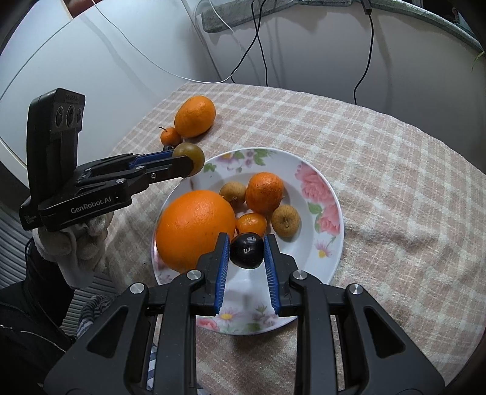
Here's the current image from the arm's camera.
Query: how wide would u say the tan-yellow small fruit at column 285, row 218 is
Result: approximately 2.5cm
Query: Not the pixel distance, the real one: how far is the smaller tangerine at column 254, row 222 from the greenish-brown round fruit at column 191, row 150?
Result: approximately 8.7cm
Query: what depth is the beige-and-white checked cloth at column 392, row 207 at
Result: approximately 14.8cm
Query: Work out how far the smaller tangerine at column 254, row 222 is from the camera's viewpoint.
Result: approximately 16.1cm
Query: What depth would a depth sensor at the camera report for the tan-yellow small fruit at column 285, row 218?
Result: approximately 15.2cm
